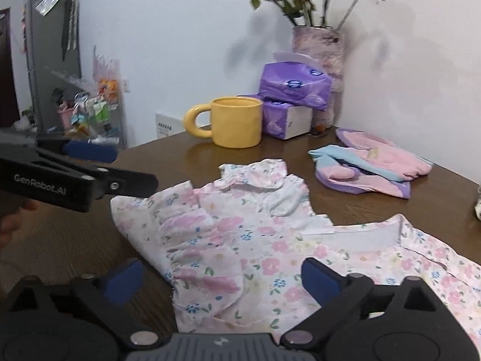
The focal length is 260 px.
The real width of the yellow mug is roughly 141 mm.
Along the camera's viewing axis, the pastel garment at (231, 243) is 243 mm out.
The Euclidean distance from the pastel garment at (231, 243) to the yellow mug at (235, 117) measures 263 mm.
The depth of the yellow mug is 435 mm.
